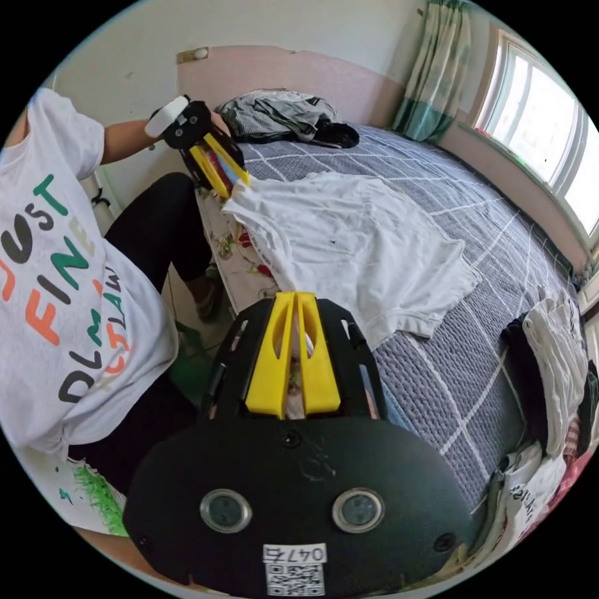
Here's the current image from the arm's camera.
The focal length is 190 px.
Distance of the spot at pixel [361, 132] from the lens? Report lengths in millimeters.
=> I'd say 783 millimeters.
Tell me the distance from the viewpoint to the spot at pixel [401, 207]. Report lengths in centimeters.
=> Roughly 35.8 centimeters.
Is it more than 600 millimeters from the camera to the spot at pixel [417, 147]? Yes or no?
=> Yes.
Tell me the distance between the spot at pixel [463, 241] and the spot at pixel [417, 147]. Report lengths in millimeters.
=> Approximately 1126 millimeters.
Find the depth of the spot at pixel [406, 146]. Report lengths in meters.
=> It's about 0.775 meters away.
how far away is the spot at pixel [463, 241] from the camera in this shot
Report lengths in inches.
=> Its depth is about 13.2 inches.
